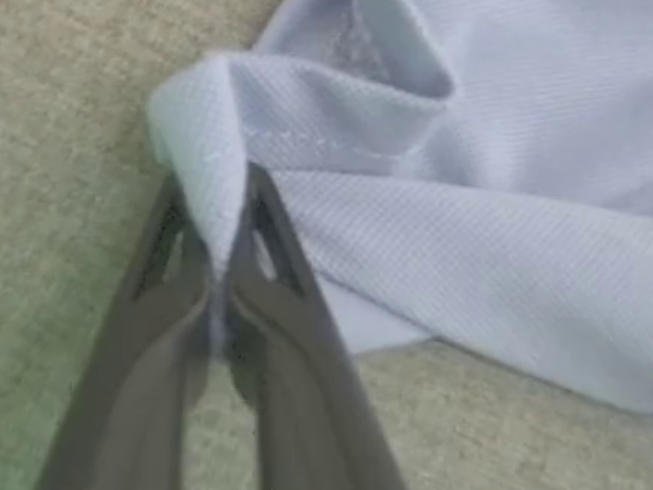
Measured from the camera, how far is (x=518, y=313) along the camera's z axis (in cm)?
13.0

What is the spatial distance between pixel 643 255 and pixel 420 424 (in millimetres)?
47

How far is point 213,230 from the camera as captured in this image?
0.282ft

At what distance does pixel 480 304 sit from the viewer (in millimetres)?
128

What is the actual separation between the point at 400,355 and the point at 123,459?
72 mm

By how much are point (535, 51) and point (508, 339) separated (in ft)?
0.167

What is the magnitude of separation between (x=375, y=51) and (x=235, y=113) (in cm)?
3.7

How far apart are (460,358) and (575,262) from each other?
25 millimetres

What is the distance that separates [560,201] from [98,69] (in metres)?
0.079

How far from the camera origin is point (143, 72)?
10.8 cm

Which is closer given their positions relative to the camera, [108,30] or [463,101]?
[108,30]

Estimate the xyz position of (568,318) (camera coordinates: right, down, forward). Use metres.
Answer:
(0.039, 0.011, 0.131)

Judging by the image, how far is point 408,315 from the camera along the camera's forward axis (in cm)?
12.4

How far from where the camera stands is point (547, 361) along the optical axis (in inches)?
5.40

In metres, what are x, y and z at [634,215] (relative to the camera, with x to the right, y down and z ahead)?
(0.052, -0.006, 0.136)

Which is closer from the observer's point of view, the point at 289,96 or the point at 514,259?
the point at 289,96

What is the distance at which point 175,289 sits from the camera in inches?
3.18

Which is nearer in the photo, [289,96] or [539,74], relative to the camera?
[289,96]

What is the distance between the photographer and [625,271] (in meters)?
0.132

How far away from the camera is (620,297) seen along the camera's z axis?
0.132 metres

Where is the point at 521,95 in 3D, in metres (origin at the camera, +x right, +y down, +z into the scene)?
(0.034, -0.027, 0.136)
